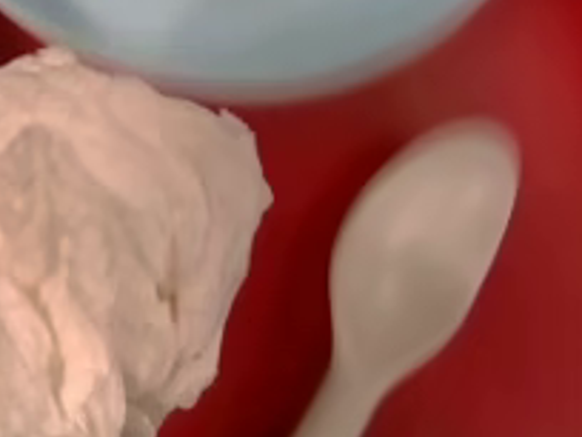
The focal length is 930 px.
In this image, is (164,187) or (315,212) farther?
(315,212)

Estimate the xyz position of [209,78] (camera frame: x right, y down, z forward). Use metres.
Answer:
(-0.016, -0.028, 0.184)

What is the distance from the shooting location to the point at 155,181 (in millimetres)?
105

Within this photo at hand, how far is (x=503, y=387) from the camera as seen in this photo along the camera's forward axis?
0.713 ft

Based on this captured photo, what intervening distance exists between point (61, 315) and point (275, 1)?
11.5cm

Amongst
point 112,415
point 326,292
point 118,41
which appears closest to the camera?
point 112,415

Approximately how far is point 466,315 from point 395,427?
2.8 centimetres

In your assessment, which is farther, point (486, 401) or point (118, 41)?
point (486, 401)

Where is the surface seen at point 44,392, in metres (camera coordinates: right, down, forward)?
(-0.023, 0.017, 0.087)

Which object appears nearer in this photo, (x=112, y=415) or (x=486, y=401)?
(x=112, y=415)

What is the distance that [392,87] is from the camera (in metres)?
0.202

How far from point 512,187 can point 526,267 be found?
0.019m

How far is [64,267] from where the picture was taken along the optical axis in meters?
0.093

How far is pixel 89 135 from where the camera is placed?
10.2cm

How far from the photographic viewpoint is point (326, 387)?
0.201 meters

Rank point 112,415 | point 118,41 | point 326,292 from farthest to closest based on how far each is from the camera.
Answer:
1. point 326,292
2. point 118,41
3. point 112,415

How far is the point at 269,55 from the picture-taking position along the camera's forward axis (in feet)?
0.621

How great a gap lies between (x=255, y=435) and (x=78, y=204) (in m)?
0.109

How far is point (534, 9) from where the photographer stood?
8.40 inches

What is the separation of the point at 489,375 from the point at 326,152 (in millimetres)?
61

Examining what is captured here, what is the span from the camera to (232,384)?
7.58 inches

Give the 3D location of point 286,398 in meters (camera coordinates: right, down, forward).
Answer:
(-0.002, 0.037, 0.198)
